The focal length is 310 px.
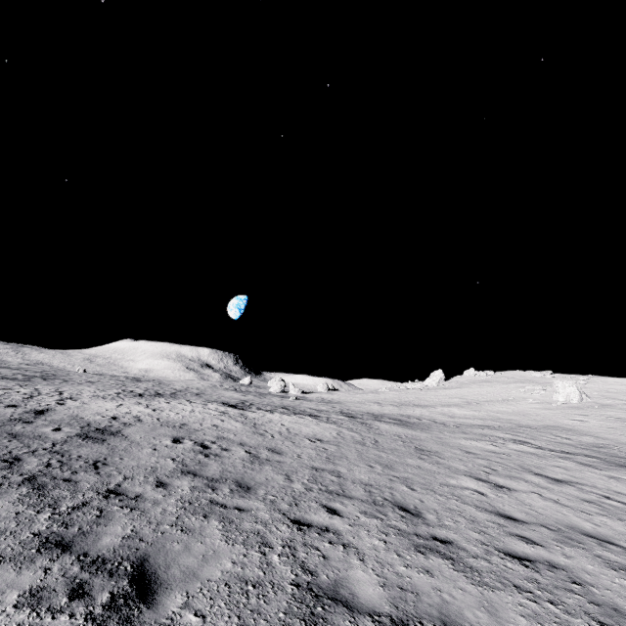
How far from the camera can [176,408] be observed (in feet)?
70.7

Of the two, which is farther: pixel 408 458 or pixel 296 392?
pixel 296 392

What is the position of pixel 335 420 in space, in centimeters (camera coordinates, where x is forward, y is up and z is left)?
(2294, -785, -161)

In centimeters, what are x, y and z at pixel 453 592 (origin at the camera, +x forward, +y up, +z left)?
(464, -414, -208)

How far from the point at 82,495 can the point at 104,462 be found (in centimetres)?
254

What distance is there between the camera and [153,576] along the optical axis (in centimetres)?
421

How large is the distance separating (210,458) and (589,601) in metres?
9.41

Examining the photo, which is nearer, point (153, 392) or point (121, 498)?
point (121, 498)

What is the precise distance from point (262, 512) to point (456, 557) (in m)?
3.82

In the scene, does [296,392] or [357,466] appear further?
[296,392]

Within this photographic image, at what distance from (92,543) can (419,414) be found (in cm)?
3123

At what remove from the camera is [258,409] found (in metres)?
26.0

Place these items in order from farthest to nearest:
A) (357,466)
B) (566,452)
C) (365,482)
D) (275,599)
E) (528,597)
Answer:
(566,452) → (357,466) → (365,482) → (528,597) → (275,599)

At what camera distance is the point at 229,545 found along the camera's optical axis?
523cm

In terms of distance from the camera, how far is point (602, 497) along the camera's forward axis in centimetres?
991

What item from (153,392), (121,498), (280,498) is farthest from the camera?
(153,392)

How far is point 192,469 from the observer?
356 inches

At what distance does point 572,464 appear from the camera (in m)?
14.0

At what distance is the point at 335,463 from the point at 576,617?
24.8ft

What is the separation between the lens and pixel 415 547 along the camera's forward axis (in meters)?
5.86

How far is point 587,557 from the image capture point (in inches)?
242

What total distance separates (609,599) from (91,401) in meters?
25.2

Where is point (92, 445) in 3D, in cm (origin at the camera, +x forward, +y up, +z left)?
(1028, -435, 725)
